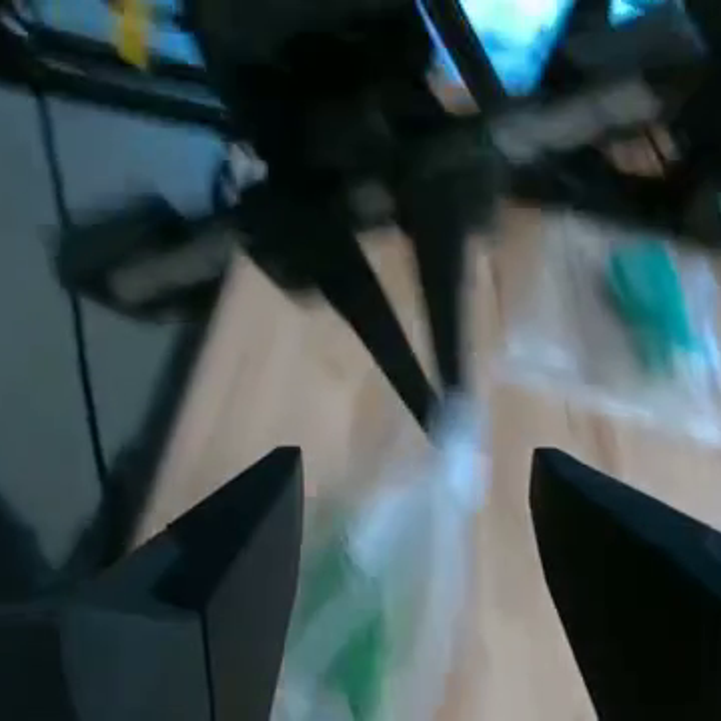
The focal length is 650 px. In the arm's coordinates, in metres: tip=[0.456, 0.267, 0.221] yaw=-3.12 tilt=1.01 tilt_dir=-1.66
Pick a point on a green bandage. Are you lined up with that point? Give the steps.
Green bandage: pixel (347, 645)
Going straight down, the gripper lands at: (296, 707)
Gap right in the picture ≈ 0.024 m
Gap up in the picture ≈ 0.026 m
Picture right, in the arm's axes = (cos(yaw), sin(yaw)) = (cos(-3.12), sin(-3.12)) = (-1.000, -0.022)
Picture up, in the arm's axes = (-sin(yaw), cos(yaw)) = (0.022, -1.000)
Move = gap right * picture right + gap up * picture up = 0.024 * (-1.000, -0.022) + 0.026 * (0.022, -1.000) = (-0.023, -0.027) m
Target = tip + move = (0.456, 0.267) + (-0.023, -0.027) = (0.433, 0.240) m
Distance to move = sqrt((-0.023)^2 + (-0.027)^2) = 0.035 m
Lined up (within 0.02 m)? 0.035 >= 0.02, so no
